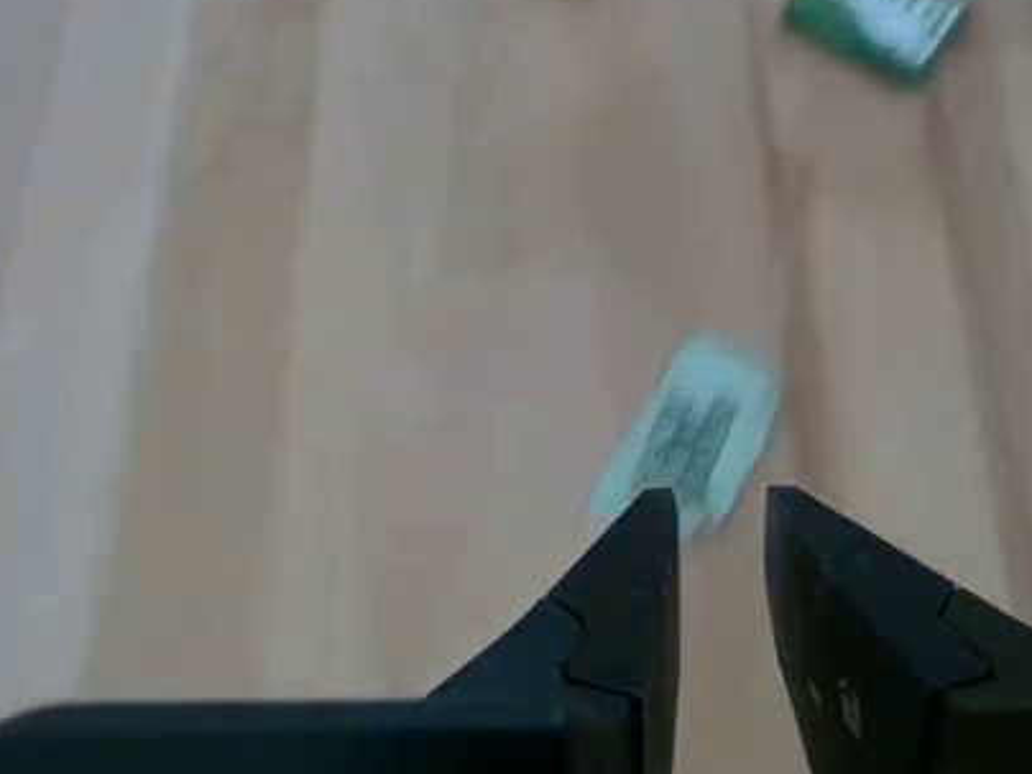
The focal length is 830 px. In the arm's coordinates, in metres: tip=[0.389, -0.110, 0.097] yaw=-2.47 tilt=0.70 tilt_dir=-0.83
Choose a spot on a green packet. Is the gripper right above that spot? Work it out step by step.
Green packet: pixel (882, 16)
Spot straight below the gripper: (705, 588)
Gap right in the image ≈ 0.057 m
Gap up in the image ≈ 0.165 m
Image right, in the arm's axes = (cos(yaw), sin(yaw)) = (cos(-2.47), sin(-2.47)) = (-0.783, -0.622)
Image up, in the arm's axes = (-sin(yaw), cos(yaw)) = (0.622, -0.783)
Move = gap right · image right + gap up · image up = 0.057 · (-0.783, -0.622) + 0.165 · (0.622, -0.783) = (0.058, -0.165) m
Goal = tip + move = (0.389, -0.110) + (0.058, -0.165) = (0.447, -0.275) m
Distance to move = √(0.058² + (-0.165)²) = 0.175 m
Lined up (within 0.02 m)? 0.175 ≥ 0.02, so no
